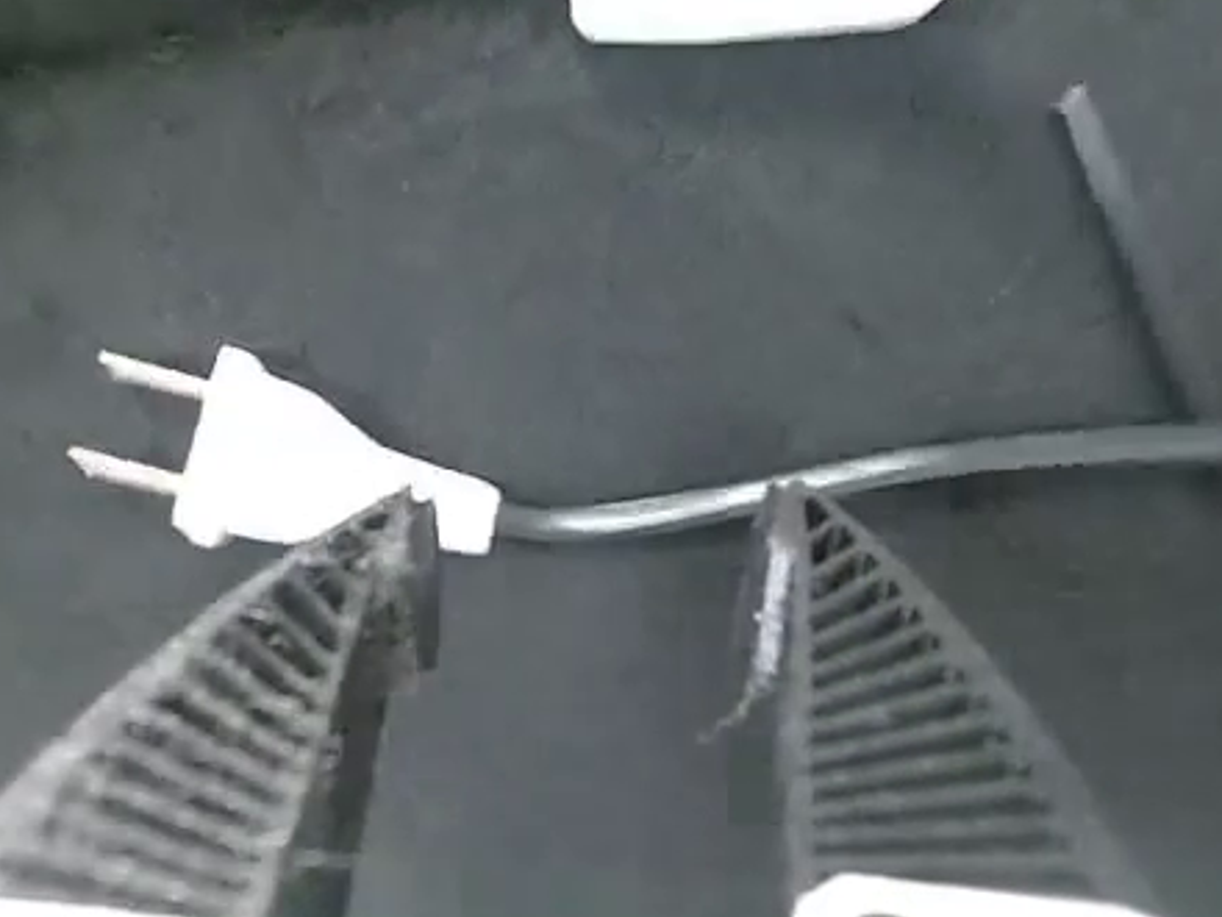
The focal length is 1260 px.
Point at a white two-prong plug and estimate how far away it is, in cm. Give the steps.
Position in the image: (281, 465)
Edges: (248, 537), (324, 398)
Size in the image = √((324 − 248)² + (537 − 398)²) = 158 px
Physical size ≈ 2.1 cm
Distance = focal length × physical size / size in the image = 1260 × 2.1 / 158 = 16.7 cm
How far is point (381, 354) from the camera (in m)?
0.171
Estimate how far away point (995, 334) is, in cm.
17.1
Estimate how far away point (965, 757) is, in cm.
9.2
